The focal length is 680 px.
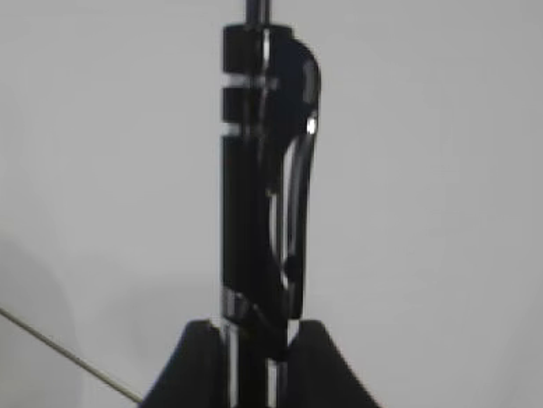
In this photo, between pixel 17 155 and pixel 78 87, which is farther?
pixel 78 87

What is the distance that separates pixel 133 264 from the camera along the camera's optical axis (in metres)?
0.346

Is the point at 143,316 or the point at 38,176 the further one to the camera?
the point at 38,176

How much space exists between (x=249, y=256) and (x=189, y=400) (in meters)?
0.026

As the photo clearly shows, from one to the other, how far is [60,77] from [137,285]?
0.184m

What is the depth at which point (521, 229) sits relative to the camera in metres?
0.398

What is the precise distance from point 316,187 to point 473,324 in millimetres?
117

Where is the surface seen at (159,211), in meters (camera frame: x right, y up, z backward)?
(-0.061, -0.004, -0.375)

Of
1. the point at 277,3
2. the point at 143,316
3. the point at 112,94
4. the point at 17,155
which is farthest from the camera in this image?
the point at 277,3

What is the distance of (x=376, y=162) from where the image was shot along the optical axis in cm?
42.6

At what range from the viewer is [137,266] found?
13.59 inches

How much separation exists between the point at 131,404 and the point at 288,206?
0.211 meters

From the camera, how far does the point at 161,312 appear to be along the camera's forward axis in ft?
1.074

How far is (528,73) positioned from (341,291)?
272mm

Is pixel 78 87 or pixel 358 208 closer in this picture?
pixel 358 208

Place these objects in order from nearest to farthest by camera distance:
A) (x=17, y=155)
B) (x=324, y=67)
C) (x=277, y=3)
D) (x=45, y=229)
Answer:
(x=45, y=229) → (x=17, y=155) → (x=324, y=67) → (x=277, y=3)

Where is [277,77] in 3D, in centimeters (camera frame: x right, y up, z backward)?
(0.1, 1.9, -10.5)

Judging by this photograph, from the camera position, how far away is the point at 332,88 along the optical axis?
1.569ft

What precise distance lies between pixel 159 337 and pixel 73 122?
167mm

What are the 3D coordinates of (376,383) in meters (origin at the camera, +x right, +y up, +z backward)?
(0.047, -0.081, -0.314)

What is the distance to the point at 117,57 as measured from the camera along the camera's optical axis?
47.4cm

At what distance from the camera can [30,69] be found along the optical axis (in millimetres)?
453

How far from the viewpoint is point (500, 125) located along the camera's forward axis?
470 mm
